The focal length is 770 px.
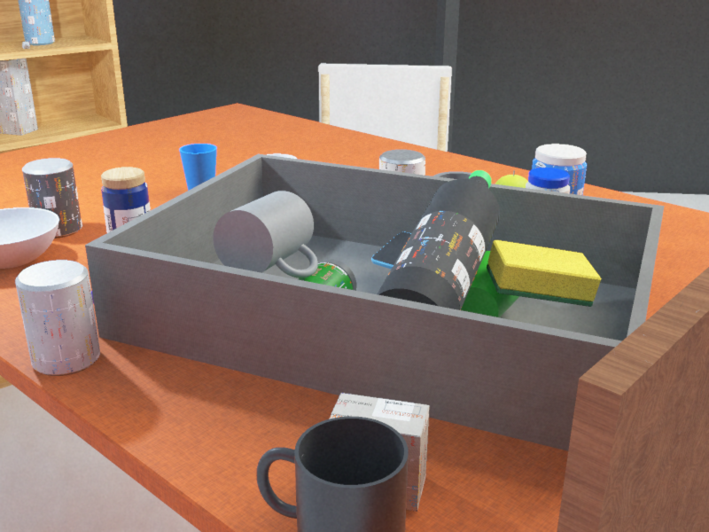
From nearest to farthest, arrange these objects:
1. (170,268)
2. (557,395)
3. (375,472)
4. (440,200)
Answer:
(375,472) < (557,395) < (170,268) < (440,200)

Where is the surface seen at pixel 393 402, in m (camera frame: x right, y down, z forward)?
(0.034, 0.118, 0.670)

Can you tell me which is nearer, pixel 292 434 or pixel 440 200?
pixel 292 434

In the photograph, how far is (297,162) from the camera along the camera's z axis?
117.9 centimetres

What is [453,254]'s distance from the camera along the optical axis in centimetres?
84.2

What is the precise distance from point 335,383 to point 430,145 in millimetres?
1812

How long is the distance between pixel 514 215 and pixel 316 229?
31.2 centimetres

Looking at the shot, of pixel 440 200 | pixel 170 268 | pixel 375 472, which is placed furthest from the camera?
pixel 440 200

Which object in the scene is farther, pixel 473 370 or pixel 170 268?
pixel 170 268

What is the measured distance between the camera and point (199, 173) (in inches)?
53.59

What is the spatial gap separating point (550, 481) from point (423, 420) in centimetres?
14.4

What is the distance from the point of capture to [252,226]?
0.87 m

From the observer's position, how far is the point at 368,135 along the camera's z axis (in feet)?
5.84

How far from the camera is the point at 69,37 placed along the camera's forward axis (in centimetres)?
225.9

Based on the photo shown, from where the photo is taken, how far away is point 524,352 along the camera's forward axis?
713 mm

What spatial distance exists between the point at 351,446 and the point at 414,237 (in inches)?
12.28

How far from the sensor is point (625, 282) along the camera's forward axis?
1050 mm

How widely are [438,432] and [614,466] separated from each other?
16.14 inches

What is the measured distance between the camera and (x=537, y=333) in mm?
700

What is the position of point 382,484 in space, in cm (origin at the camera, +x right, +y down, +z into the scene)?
(2.0, 15.6, 55.2)

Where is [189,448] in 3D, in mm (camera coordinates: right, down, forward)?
(-157, 173, 737)

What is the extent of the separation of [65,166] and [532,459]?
0.83m
